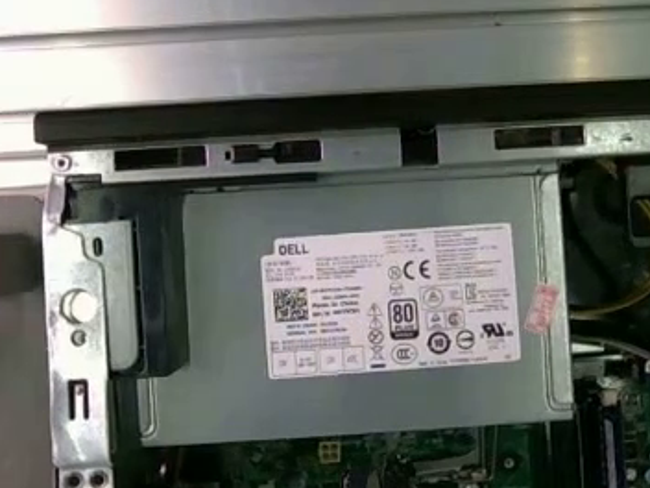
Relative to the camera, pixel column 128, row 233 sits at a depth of 21 centimetres.
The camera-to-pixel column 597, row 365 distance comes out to 36 centimetres.
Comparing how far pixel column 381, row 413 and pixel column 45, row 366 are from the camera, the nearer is pixel column 381, row 413.
